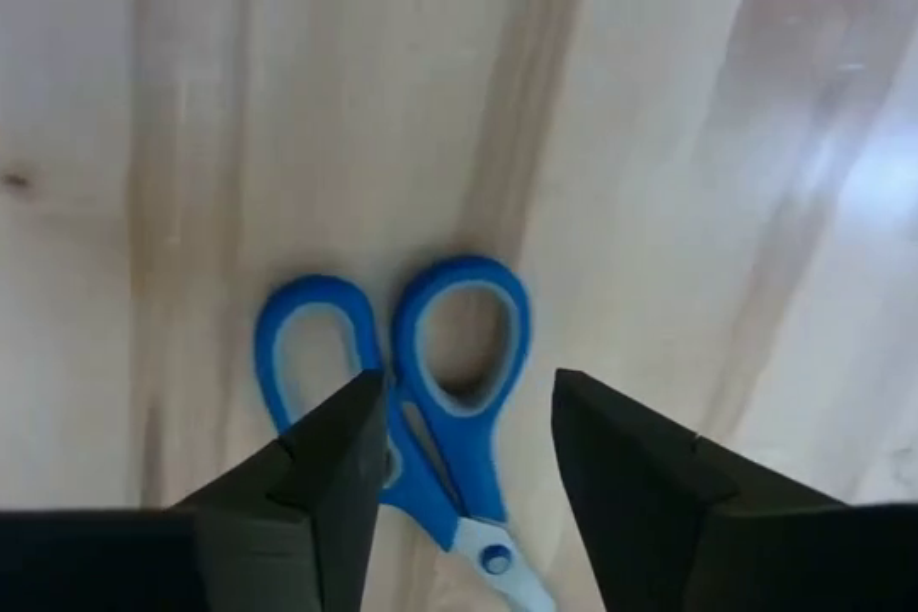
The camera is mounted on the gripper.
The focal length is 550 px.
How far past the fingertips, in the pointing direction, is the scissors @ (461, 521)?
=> Roughly 3.7 centimetres.
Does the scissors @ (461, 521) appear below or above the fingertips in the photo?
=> Below.
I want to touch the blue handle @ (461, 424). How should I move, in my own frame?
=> Left 0.1 centimetres / down 3.1 centimetres / forward 3.7 centimetres.
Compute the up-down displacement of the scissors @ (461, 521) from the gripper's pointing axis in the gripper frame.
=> Down 6.5 centimetres.
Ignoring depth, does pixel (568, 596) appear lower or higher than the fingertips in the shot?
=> Lower.
